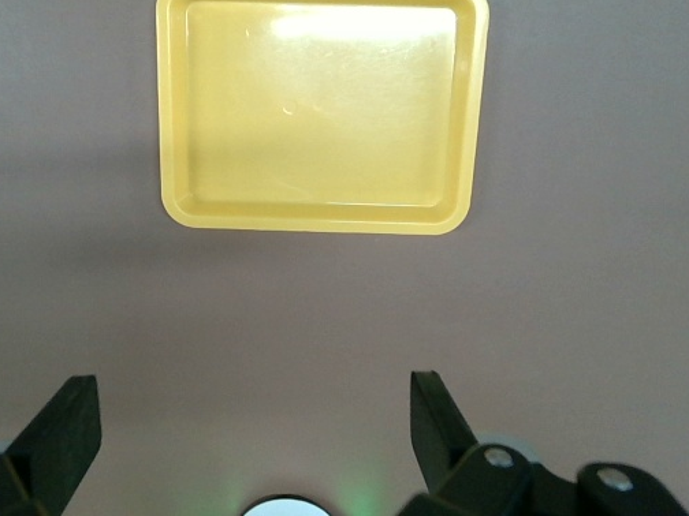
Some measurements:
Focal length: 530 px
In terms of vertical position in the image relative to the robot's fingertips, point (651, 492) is further down.
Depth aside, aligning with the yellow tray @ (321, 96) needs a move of 0.049 m right and 0.113 m up.
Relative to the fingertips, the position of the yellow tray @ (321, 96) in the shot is higher.
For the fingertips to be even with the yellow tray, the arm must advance 0.420 m.
